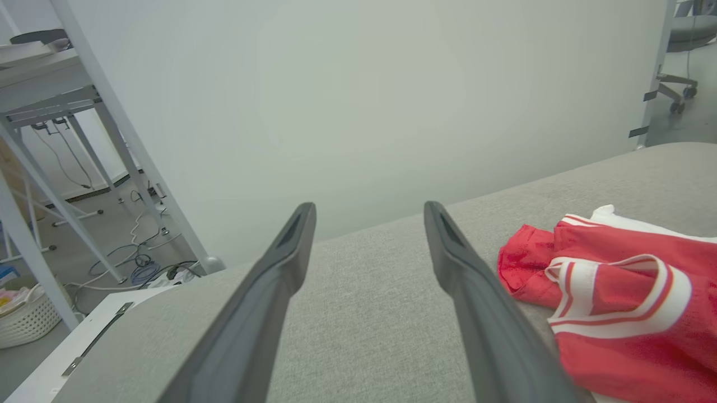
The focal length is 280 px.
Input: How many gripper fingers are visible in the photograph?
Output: There are two gripper fingers visible.
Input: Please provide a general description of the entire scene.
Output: Two dark grey gripper fingers extend over a grey, fabric-like surface, with a crumpled red and white piece of cloth lying on the right. A pale, plain panel stands behind the surface. In the background on the left are a table with metal legs, cables on the floor and a white basket, while part of a wheeled chair appears at the upper right.
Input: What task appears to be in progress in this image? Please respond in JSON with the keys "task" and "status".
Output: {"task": "handling or folding a garment", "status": "the gripper is open and is not holding the garment"}
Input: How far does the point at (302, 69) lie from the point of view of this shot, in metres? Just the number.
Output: 0.518
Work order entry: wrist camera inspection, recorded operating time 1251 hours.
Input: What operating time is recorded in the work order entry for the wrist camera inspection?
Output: 1251 hours
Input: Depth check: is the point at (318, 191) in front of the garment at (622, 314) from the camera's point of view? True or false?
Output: false
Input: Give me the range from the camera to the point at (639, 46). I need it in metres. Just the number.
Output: 0.586
